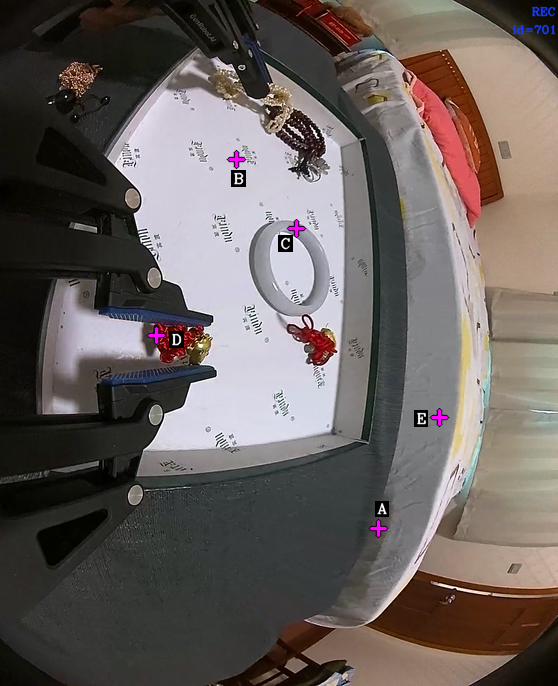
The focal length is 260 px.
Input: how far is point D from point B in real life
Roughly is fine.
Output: About 5 inches, straight-line.
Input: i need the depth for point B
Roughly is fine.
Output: It's roughly 6 inches from the lens.
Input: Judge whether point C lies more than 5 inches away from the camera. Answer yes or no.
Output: Yes.
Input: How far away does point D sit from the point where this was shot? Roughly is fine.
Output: It's roughly 4 inches from the lens.
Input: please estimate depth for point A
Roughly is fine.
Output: It's about 13 inches away.
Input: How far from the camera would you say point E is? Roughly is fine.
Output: Its depth is about 13 inches.
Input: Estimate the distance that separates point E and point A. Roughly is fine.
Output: Somewhere around 8 inches.
